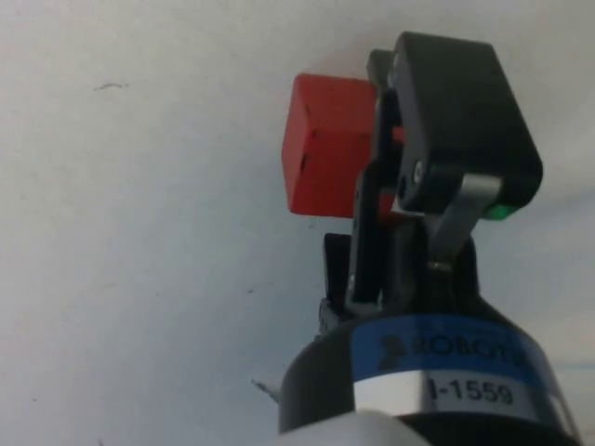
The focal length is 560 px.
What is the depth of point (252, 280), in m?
0.361
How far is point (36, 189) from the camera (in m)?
0.299
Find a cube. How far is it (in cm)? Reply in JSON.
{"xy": [322, 148], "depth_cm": 23.7}
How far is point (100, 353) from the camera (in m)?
0.396
